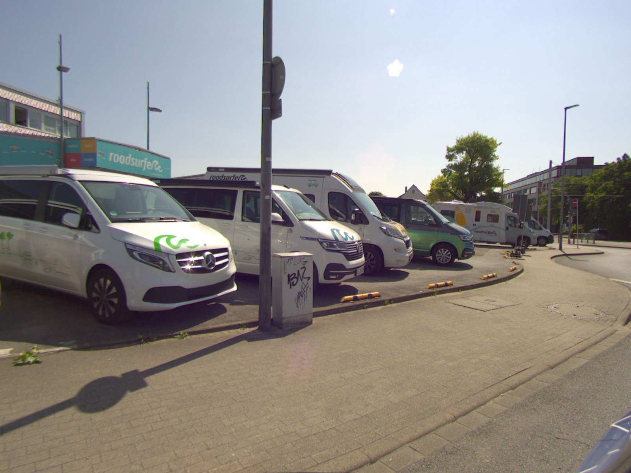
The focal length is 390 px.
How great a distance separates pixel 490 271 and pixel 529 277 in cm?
115

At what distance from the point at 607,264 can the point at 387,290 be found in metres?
14.6

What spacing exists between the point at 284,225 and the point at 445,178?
167 feet

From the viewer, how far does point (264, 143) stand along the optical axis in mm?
5027

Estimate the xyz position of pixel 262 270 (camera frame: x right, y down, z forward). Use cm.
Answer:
(-70, 43, 517)

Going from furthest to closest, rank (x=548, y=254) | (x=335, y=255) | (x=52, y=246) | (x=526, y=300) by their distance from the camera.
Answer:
(x=548, y=254) → (x=526, y=300) → (x=335, y=255) → (x=52, y=246)

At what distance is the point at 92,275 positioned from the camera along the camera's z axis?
4968 millimetres

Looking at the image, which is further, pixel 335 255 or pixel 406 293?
pixel 406 293

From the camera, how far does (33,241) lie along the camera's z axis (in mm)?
5470

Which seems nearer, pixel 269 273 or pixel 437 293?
pixel 269 273

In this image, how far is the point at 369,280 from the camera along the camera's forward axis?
885 cm

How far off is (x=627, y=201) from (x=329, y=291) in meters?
73.4

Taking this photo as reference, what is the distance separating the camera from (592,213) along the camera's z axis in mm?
71354

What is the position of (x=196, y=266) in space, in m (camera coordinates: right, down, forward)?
(-1.57, 0.38, 5.13)

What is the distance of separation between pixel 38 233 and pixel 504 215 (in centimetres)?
2577

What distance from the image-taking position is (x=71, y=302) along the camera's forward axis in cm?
570

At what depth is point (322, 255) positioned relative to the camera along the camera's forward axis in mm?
6821

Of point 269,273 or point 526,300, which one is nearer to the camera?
point 269,273

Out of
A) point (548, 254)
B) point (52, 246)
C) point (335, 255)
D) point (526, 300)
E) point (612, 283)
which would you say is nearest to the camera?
point (52, 246)

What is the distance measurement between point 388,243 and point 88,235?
6402 mm

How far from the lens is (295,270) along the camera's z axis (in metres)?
5.46

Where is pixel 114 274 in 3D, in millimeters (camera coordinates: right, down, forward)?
(-2457, 448, 4753)

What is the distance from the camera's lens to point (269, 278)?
520 cm
